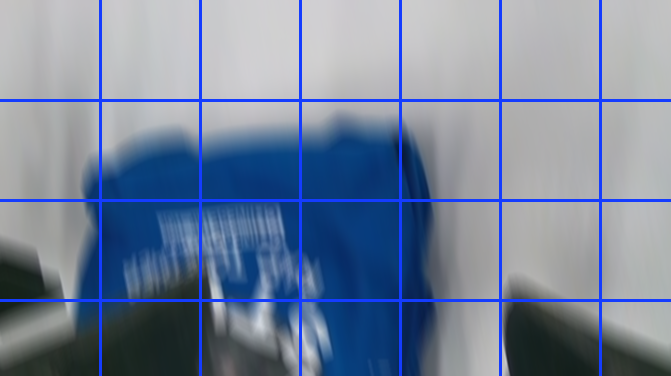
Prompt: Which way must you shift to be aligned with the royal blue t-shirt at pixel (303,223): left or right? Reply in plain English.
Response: Left, judging by the image.

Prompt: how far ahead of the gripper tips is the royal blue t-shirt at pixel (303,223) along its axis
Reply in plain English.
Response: About 10.9cm, forward only.

